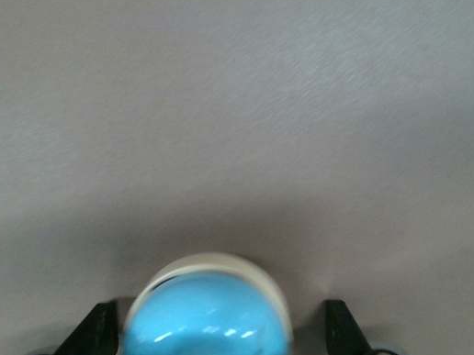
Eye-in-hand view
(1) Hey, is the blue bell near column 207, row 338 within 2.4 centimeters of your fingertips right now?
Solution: No
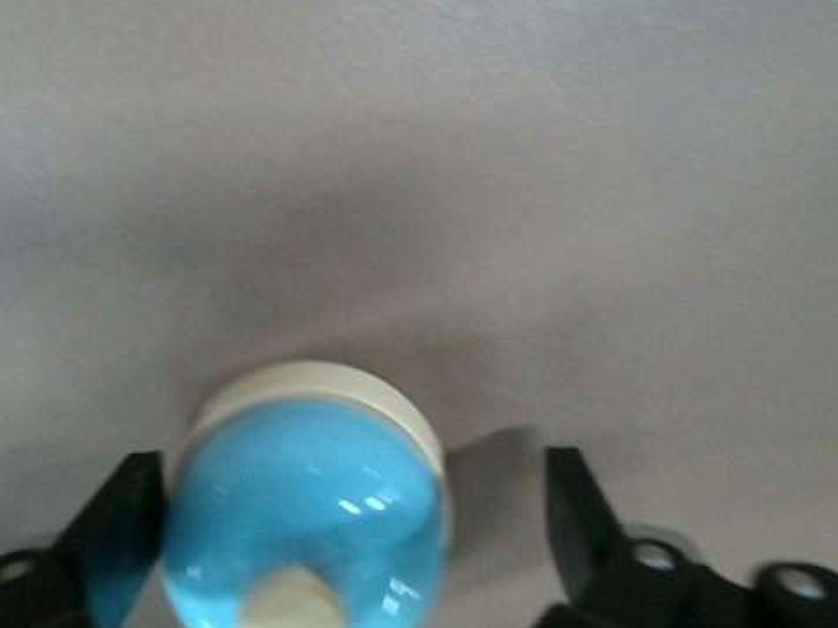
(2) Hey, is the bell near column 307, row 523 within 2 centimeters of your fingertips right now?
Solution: No
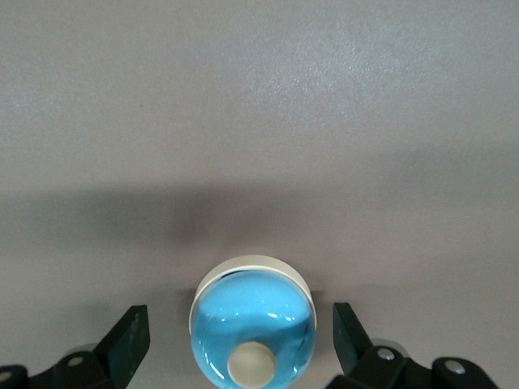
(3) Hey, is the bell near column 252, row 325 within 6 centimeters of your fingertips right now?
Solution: Yes
